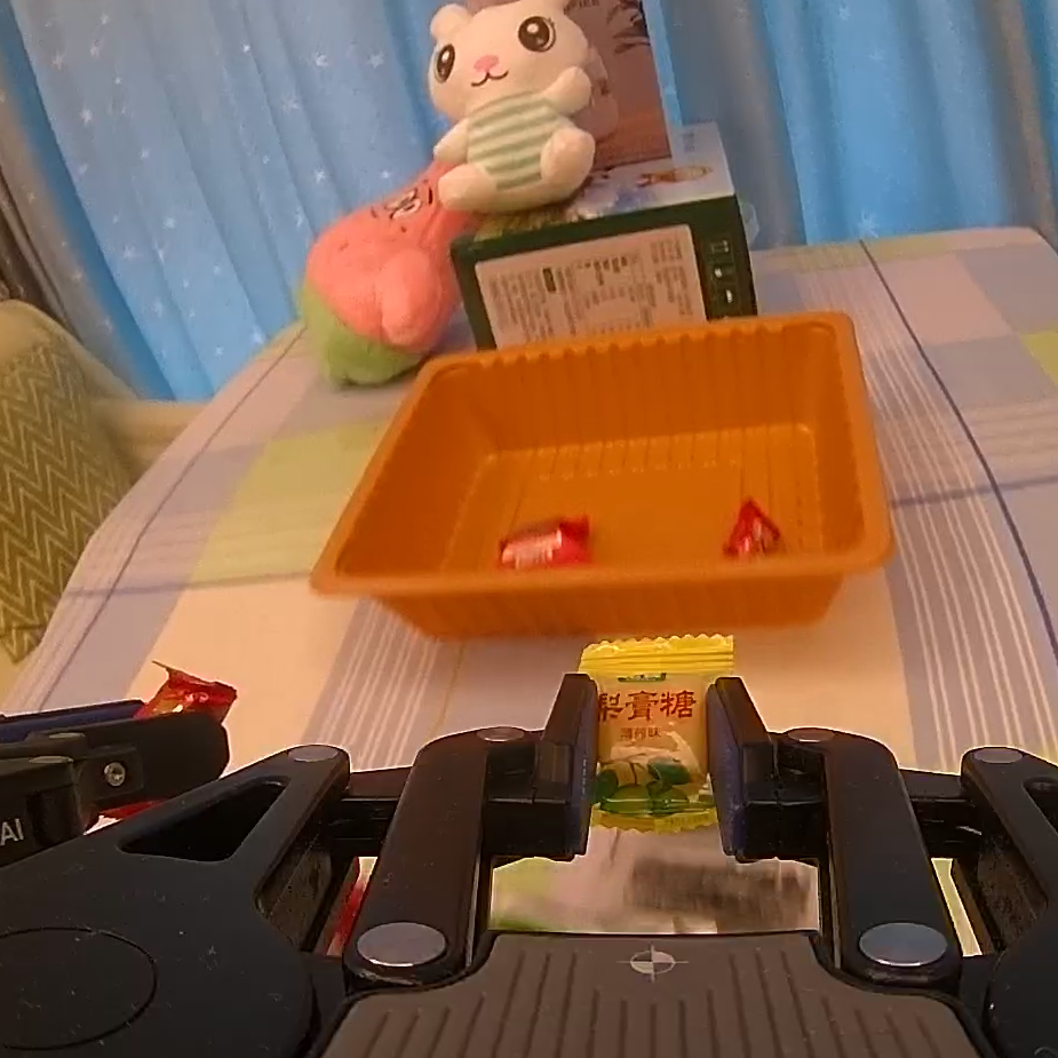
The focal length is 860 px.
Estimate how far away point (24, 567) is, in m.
1.04
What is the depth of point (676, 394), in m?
0.52
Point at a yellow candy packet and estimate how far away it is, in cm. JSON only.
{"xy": [650, 684], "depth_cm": 13.4}
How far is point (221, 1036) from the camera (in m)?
0.04
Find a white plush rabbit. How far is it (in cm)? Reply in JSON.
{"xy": [510, 80], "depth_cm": 54.1}
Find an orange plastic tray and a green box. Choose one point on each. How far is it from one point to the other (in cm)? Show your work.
Orange plastic tray: at (650, 431), depth ≈ 54.0 cm
Green box: at (650, 246), depth ≈ 56.2 cm
Gap across the image ≈ 12.7 cm
Depth gap = 56.2 - 54.0 = 2.2 cm
Total distance = √(gap across the image² + depth gap²) = √(12.7² + 2.2²) = 12.9 cm
